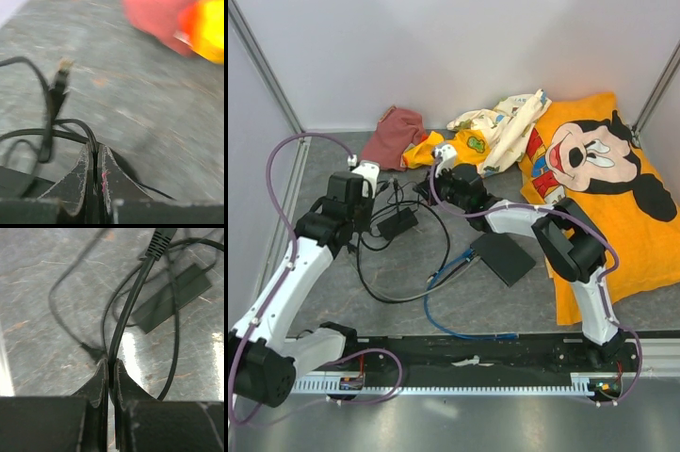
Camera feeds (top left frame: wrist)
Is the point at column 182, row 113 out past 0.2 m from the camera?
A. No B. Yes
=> B
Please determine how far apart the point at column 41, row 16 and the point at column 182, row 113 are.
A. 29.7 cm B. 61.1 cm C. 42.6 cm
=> A
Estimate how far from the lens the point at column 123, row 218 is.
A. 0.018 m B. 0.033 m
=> B
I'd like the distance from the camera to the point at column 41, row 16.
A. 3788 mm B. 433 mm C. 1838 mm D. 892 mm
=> B
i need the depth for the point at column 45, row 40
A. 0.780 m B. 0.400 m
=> B
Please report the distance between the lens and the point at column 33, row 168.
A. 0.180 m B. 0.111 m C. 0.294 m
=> C
